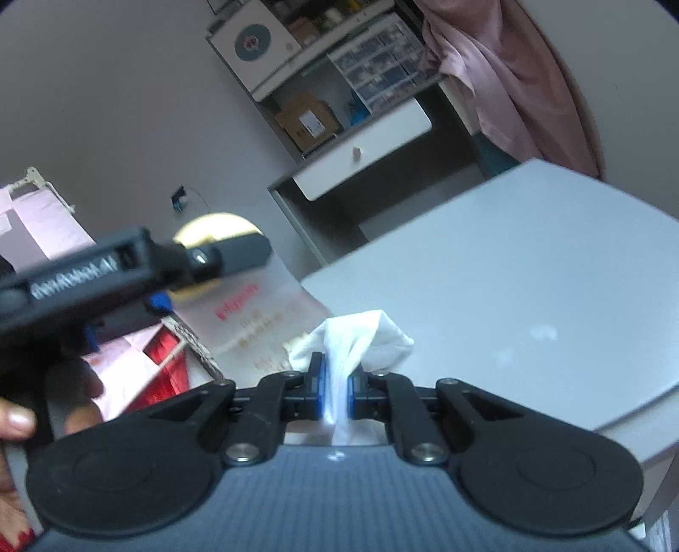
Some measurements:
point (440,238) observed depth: 33.1 cm
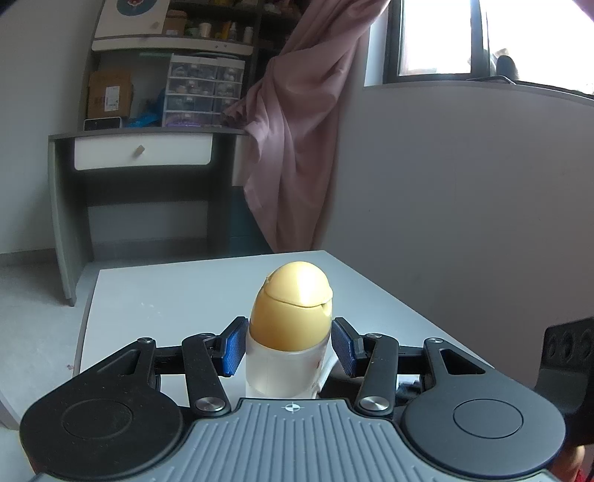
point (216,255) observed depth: 145.5 cm
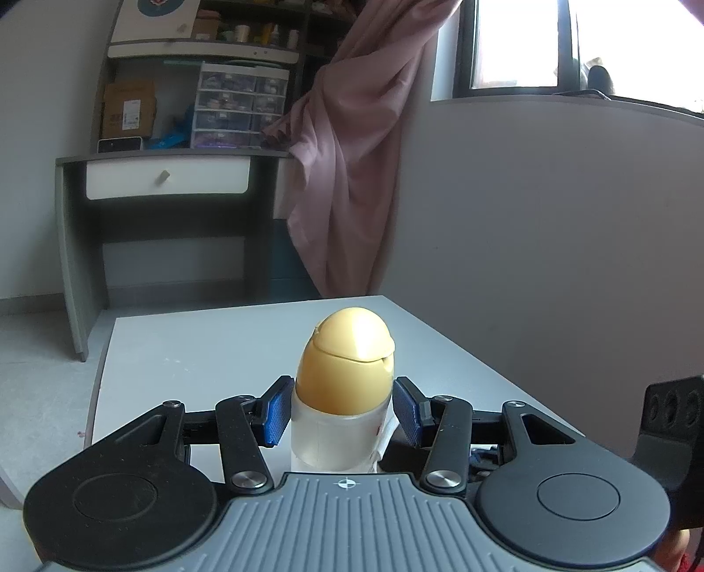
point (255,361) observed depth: 36.4 cm
